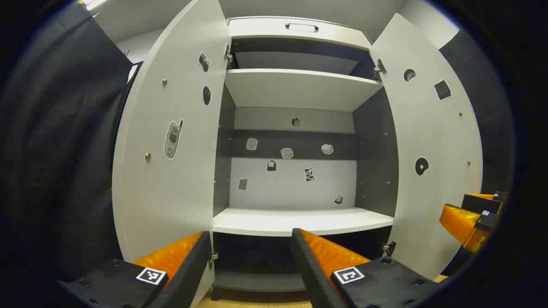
[INFO] viewer distance to the spot at pixel column 285, row 152: 652 mm.
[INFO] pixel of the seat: Seat not found.
